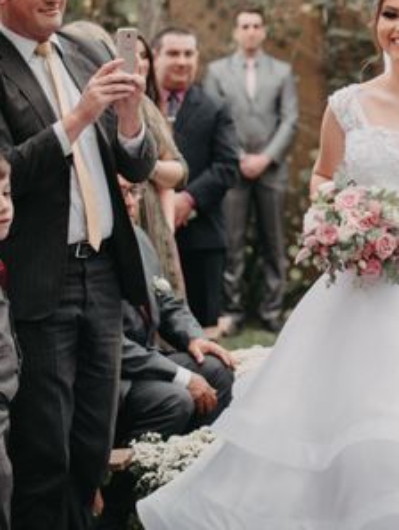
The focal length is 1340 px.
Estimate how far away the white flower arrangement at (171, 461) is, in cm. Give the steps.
Edges: (132, 473), (211, 427)
True span: about 33.4 cm
Span in the image = sqrt((211 - 132)^2 + (473 - 427)^2) = 91 px
Distance = focal length * true span / span in the image = 1340 * 33.4 / 91 = 491.8 cm
